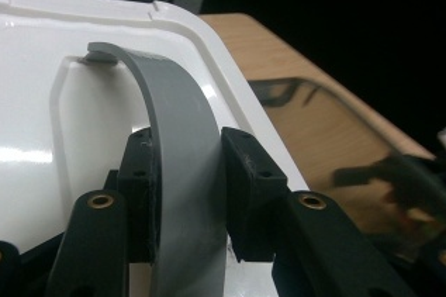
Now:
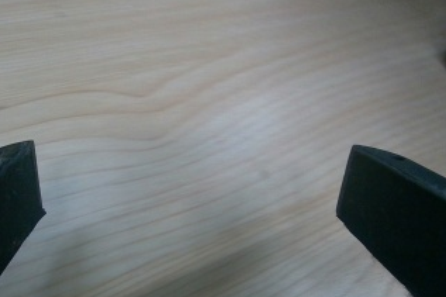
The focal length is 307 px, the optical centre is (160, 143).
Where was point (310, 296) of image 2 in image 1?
out of view
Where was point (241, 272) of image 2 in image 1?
out of view
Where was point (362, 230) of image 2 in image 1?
on the gripper
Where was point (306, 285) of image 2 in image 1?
out of view
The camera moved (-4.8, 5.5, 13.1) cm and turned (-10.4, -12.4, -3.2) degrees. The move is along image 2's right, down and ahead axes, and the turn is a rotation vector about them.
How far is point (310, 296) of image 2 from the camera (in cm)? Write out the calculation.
Match in image 1: out of view, so can't triangulate
Estimated depth ≈ 10.9 cm
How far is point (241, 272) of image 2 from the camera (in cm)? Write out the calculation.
Match in image 1: out of view, so can't triangulate
Estimated depth ≈ 11.1 cm
